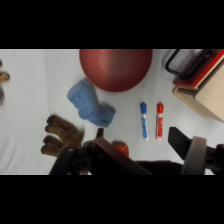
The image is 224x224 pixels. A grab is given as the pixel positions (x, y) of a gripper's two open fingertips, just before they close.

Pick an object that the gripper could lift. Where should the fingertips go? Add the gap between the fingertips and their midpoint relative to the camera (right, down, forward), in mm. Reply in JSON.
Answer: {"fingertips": [[153, 122], [164, 121]], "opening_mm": 38, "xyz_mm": [150, 27, 391]}

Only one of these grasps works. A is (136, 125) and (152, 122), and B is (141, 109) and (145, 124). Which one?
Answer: A

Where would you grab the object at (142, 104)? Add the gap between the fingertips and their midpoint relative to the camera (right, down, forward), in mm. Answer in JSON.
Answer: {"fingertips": [[138, 122], [150, 121]], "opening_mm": 39, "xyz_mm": [103, 28, 391]}

